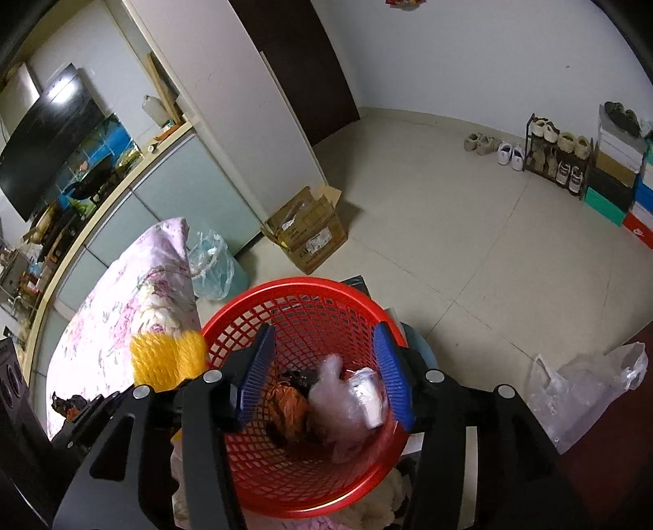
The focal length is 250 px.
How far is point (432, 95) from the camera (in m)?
1.333
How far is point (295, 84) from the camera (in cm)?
153.8
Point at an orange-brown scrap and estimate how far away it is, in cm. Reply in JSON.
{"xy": [285, 407], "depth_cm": 25.7}
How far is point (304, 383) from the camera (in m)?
0.288
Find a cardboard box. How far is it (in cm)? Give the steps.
Location: (309, 237)
Opposite edges: (283, 251), (338, 201)
Size in the image = √((338 - 283)² + (251 - 201)²) = 74 px
True size ≈ 30.5 cm
Depth = focal length × true size / size in the image = 250 × 30.5 / 74 = 103.0 cm
